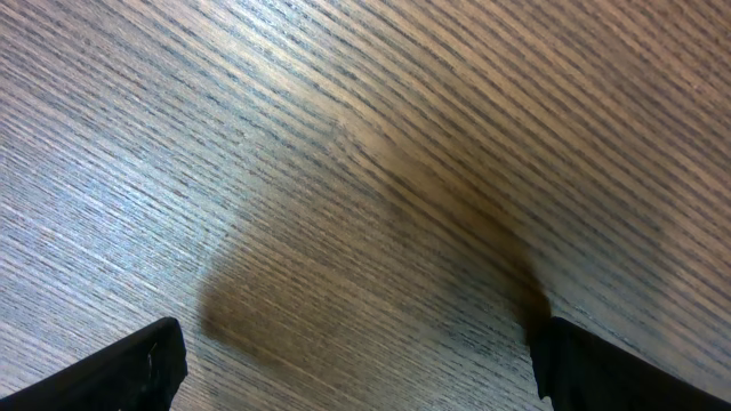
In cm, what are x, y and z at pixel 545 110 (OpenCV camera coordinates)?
(4.1, -2.2, 8.5)

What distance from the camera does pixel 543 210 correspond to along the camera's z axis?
91 millimetres

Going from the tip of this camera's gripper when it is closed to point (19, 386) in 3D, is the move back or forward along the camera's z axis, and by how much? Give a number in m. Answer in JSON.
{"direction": "forward", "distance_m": 0.017}

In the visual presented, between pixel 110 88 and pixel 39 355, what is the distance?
84 mm

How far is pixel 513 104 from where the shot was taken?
3.37 inches

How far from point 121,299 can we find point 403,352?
80mm

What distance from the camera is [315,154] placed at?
0.091 metres

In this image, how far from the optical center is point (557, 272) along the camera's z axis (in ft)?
0.310

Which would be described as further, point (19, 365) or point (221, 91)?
point (19, 365)

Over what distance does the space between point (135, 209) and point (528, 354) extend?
0.367ft

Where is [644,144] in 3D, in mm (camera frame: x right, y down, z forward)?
(65, -15, 86)

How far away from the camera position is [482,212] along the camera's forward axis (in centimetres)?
9.2

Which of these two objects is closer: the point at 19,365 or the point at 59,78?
the point at 59,78

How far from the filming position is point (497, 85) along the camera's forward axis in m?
0.085

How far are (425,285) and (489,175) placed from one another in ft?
0.107

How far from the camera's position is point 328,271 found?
0.098 metres

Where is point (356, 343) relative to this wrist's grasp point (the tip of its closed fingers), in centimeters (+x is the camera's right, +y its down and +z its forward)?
(-0.2, 0.4, 0.7)

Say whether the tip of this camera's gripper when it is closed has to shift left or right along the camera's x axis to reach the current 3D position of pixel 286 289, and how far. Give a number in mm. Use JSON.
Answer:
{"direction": "left", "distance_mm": 21}

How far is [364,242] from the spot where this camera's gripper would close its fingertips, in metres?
0.024

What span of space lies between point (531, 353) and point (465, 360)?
0.018 metres

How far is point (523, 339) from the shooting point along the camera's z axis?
99 millimetres

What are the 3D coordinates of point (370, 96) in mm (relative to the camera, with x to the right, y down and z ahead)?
(1, -26, 87)

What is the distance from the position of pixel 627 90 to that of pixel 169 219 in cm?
11.6

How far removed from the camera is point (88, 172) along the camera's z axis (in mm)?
95
